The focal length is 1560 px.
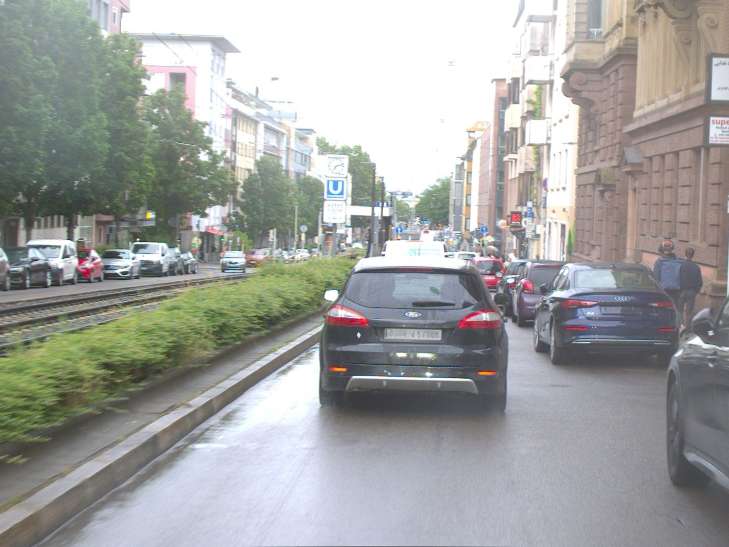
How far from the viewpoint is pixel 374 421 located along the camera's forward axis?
13490mm

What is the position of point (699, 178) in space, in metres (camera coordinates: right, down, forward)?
(7.28, -2.05, 33.88)

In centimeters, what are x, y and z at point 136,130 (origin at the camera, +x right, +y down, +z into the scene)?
(-1057, -656, 7220)

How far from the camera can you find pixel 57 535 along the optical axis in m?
7.85

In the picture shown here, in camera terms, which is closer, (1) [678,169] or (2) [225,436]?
(2) [225,436]

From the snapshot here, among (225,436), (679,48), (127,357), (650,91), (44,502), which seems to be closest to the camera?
(44,502)

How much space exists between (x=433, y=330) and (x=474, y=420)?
2.86 ft

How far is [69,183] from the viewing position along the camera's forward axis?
67181 mm

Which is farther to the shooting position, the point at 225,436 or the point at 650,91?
the point at 650,91

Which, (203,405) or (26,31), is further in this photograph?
(26,31)

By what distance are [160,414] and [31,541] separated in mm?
4246

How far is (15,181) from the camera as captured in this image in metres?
58.9

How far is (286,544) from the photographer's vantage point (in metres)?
7.76

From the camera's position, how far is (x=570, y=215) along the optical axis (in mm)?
68891

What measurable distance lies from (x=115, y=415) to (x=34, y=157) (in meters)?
50.5

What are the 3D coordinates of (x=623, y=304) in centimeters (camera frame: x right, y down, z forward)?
(349, 42, 2109)

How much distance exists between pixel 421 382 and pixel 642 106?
110 feet

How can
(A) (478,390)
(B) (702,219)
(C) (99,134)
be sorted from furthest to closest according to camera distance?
(C) (99,134) → (B) (702,219) → (A) (478,390)

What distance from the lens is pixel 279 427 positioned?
42.5 ft

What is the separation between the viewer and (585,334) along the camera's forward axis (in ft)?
69.8

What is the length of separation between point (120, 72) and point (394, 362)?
6145 centimetres

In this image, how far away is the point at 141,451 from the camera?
10.4 metres

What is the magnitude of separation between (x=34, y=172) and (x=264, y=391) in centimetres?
4492
